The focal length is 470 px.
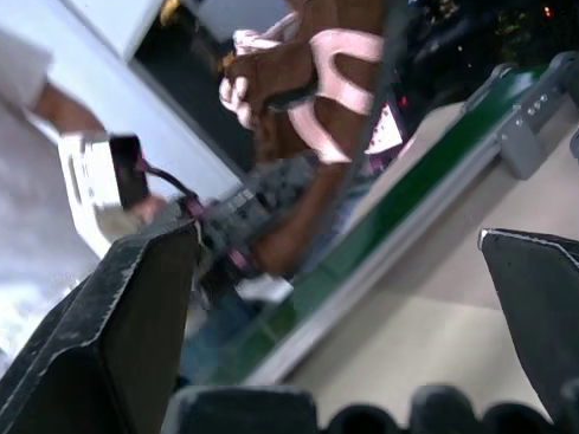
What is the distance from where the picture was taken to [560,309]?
0.245ft

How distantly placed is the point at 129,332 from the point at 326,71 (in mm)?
205

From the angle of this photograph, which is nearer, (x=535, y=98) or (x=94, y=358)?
(x=94, y=358)

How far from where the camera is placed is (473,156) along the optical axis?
44.3 centimetres

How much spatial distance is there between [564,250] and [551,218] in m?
0.407

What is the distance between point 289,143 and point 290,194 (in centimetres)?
2.8

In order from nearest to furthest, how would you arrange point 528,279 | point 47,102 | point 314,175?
point 528,279, point 314,175, point 47,102

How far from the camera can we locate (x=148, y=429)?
71mm

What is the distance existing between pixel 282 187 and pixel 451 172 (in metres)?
0.247

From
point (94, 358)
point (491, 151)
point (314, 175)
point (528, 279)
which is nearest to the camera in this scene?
point (94, 358)

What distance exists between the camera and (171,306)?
0.084 metres

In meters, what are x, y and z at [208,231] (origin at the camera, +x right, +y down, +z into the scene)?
(-0.042, 0.007, 0.247)

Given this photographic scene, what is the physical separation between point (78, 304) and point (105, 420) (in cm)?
1.6

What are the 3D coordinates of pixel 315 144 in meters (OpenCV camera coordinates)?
(0.014, -0.040, 0.257)

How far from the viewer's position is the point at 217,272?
250 mm

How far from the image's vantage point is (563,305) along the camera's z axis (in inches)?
2.92

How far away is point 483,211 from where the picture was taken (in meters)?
0.499

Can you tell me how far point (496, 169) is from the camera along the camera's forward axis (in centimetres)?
48.5

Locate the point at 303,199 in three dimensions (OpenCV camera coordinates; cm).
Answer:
(0.8, -1.0, 26.0)

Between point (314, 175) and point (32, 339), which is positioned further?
point (314, 175)

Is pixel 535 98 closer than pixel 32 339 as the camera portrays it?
No

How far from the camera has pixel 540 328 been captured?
0.081 m

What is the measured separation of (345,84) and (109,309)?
204 mm
